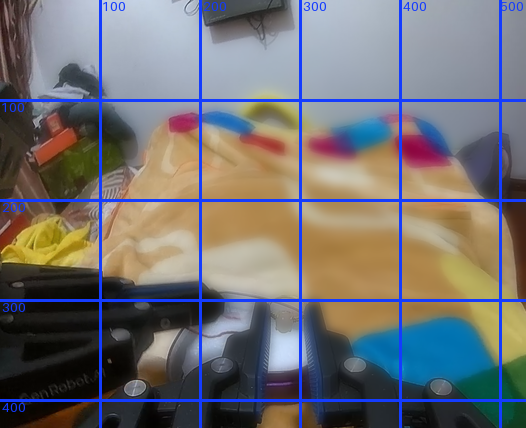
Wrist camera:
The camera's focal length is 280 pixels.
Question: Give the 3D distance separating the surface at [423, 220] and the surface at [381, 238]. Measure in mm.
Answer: approximately 108 mm

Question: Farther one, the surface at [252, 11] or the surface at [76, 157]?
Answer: the surface at [76, 157]

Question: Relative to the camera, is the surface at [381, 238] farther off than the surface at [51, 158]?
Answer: no

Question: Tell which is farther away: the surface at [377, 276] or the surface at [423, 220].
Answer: the surface at [423, 220]

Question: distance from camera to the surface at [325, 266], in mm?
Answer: approximately 250 mm

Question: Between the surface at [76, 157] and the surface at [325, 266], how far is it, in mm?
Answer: approximately 1642 mm

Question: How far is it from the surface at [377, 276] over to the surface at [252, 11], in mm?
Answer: approximately 1274 mm

